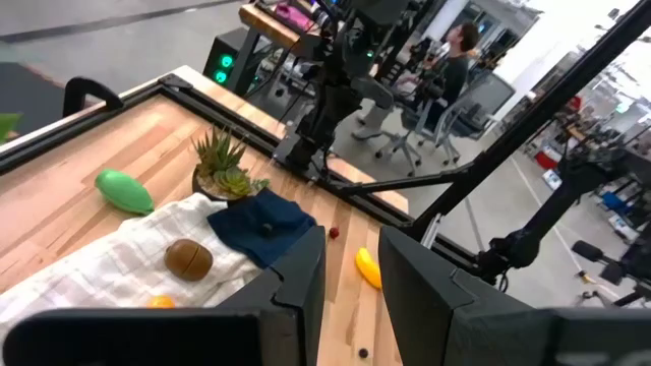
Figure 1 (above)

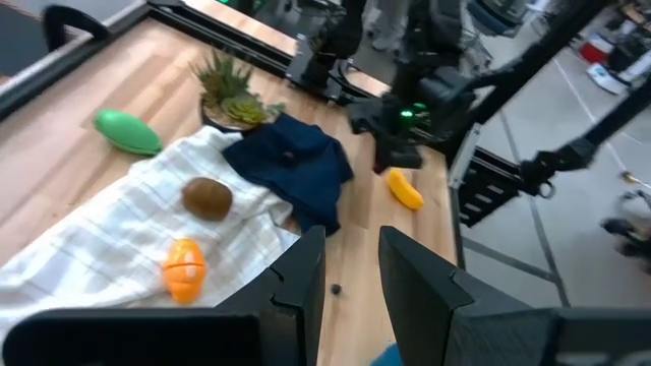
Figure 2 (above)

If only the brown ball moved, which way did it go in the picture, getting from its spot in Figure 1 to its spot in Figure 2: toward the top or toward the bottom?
Toward the top.
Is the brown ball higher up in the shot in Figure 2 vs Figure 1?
Yes.
